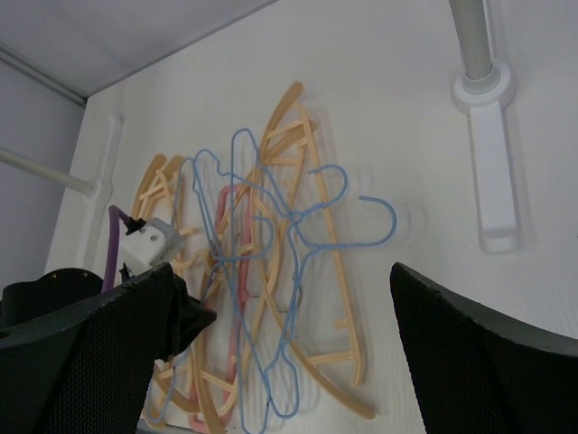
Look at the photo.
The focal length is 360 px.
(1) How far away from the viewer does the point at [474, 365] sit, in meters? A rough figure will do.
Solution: Approximately 0.08 m.
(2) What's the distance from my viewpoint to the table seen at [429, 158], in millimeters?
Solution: Approximately 411 mm.
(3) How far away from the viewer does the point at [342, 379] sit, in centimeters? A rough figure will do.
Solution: Approximately 39 cm.
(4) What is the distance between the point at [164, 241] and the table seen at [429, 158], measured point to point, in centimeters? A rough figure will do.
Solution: Approximately 31 cm.
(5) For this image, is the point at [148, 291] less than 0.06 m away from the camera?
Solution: No.
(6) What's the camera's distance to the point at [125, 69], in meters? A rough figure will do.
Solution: Approximately 0.87 m.
